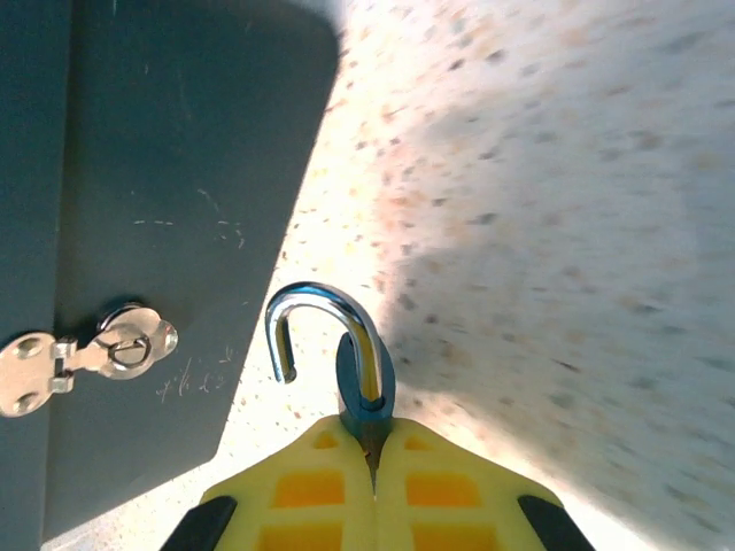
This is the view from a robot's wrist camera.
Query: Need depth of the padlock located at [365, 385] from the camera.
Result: 3.5 inches
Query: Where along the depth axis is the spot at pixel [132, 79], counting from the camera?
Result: 3.0 inches
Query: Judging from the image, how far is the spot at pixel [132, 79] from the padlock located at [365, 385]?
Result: 2.7 inches
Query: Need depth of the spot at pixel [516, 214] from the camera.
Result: 3.5 inches
